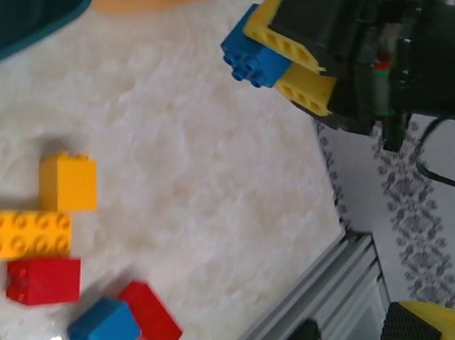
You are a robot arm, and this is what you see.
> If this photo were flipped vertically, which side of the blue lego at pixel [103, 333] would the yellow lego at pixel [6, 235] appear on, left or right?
left
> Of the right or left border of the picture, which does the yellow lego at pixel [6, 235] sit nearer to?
left
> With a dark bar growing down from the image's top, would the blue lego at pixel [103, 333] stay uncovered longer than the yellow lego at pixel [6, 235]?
yes
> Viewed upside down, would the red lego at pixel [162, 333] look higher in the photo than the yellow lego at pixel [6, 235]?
yes
